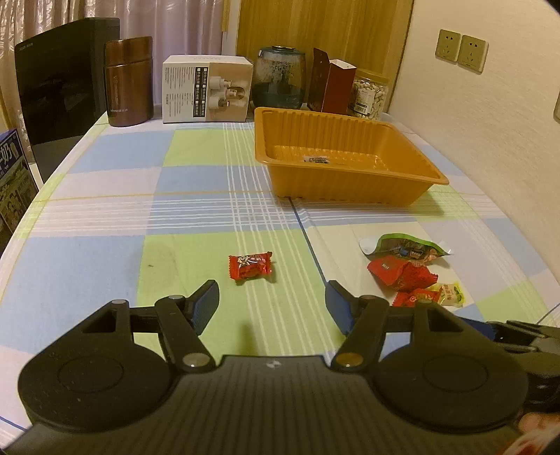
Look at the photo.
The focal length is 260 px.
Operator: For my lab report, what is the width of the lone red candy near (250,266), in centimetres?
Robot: Approx. 2.1 centimetres.
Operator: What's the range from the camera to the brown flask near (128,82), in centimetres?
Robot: Approx. 41.5 centimetres.
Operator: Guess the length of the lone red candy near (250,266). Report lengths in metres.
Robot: Approx. 0.038 metres.
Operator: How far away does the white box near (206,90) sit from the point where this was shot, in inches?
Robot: Approx. 18.2 inches.
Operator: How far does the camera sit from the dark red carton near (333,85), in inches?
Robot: Approx. 21.1 inches.
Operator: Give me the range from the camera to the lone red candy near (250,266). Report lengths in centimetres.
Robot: Approx. 22.9 centimetres.
